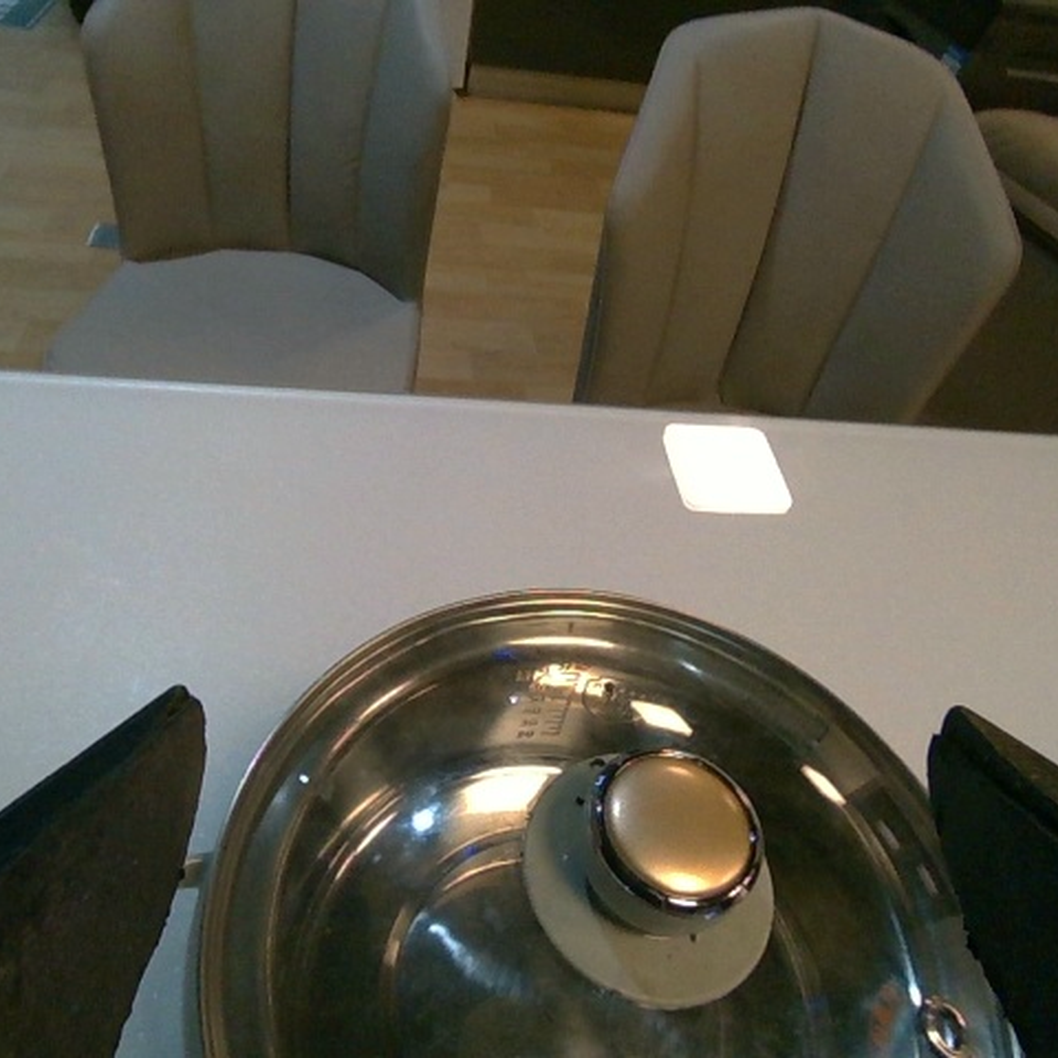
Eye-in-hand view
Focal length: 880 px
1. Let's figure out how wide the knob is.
4.3 cm
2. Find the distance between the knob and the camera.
21.8 cm
